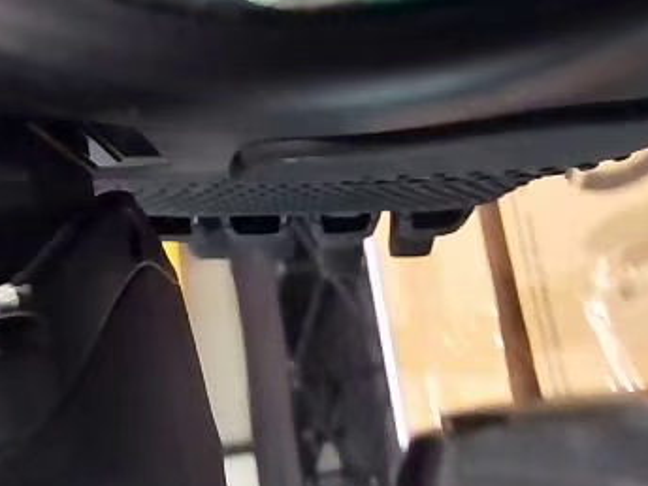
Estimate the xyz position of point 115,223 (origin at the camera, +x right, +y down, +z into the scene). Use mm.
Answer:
(-24, -2, 65)

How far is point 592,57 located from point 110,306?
51 millimetres

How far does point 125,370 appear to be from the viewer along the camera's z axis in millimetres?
57

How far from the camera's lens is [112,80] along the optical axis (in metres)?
0.053

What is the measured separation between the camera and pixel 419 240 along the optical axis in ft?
0.402

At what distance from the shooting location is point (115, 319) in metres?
0.059

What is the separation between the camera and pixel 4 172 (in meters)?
0.056

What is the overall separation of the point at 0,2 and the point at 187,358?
46 mm

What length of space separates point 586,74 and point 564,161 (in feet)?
0.058

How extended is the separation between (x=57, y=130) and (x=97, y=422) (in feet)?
0.106

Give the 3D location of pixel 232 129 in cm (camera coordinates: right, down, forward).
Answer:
(-1.0, -1.2, 6.2)

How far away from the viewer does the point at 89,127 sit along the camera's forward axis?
61 millimetres

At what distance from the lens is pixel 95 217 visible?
6.2cm

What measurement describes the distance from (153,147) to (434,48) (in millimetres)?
33

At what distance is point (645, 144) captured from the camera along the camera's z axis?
71 millimetres

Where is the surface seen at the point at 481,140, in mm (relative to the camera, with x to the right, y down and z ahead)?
(17, -11, 68)

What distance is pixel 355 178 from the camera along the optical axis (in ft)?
0.259
